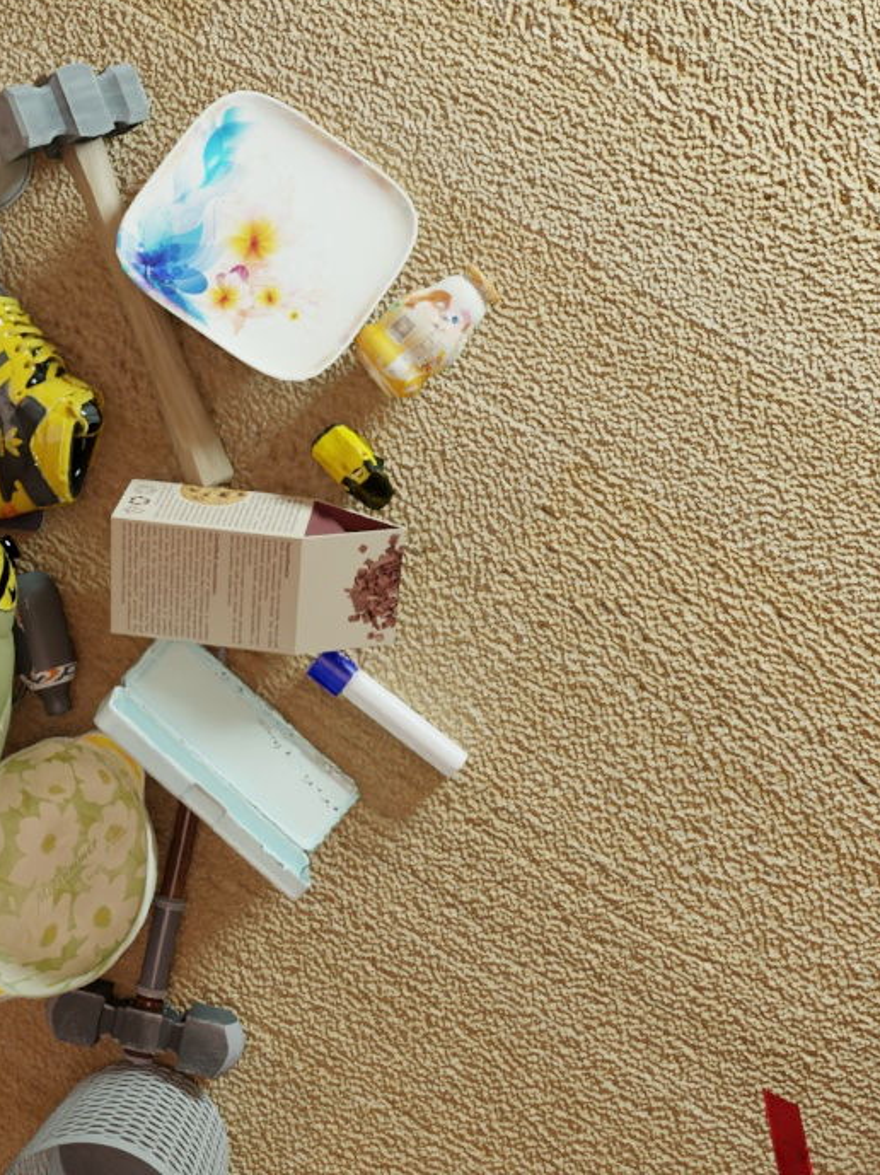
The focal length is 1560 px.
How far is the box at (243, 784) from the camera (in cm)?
114.5
